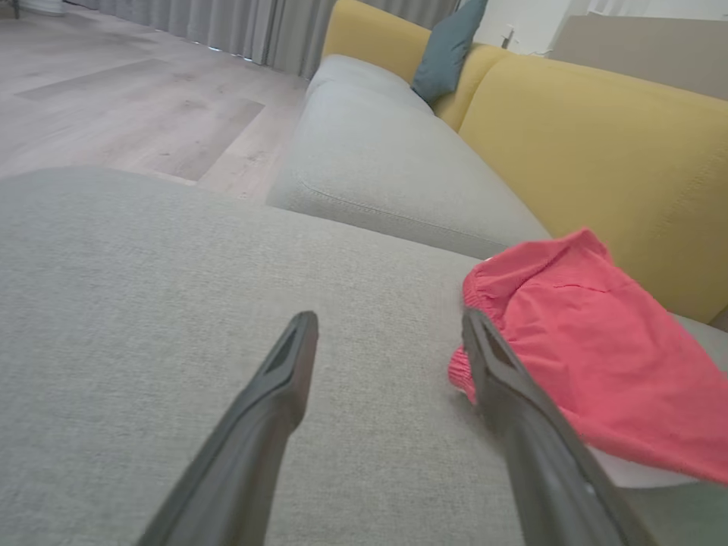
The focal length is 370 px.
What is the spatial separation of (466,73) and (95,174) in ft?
5.299

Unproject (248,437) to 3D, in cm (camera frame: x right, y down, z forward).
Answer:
(-2.1, 3.0, 6.7)

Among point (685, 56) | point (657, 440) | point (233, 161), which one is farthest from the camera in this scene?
point (233, 161)

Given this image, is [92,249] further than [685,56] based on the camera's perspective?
No

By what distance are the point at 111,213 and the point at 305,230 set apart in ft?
0.553

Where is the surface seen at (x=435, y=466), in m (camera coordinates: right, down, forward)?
(0.040, 0.108, 0.199)

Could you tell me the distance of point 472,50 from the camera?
1.678 meters

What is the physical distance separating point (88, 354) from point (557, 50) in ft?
6.432

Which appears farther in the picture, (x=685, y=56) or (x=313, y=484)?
(x=685, y=56)

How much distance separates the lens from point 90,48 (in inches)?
82.28

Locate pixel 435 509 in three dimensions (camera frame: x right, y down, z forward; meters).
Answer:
(0.036, 0.121, 0.180)

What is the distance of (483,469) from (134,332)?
21.8 centimetres

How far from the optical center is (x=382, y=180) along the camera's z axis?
64.3cm

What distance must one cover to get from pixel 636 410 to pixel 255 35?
380.3 centimetres

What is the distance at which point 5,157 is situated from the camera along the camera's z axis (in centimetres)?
99.7

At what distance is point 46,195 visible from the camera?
32.5 cm

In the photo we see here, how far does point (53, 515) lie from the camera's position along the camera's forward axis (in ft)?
0.467

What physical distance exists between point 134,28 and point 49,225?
11.529ft

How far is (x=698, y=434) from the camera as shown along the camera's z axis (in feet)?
0.627

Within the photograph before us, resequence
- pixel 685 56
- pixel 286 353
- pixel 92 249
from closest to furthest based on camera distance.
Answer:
pixel 286 353, pixel 92 249, pixel 685 56

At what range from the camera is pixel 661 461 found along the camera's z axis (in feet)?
0.625

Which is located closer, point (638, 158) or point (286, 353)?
point (286, 353)

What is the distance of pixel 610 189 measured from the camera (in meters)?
0.686
